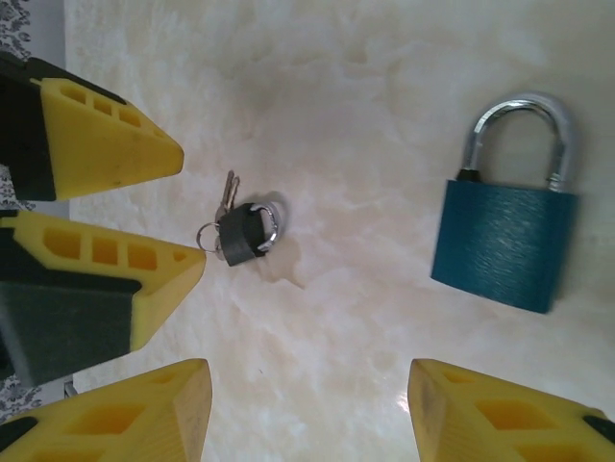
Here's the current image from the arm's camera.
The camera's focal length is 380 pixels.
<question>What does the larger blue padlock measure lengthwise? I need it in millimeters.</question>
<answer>~63 millimetres</answer>
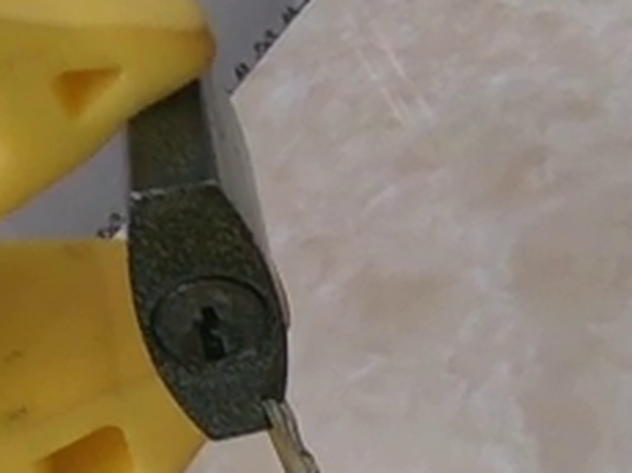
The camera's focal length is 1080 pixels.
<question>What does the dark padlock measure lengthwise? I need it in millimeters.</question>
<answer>~34 millimetres</answer>
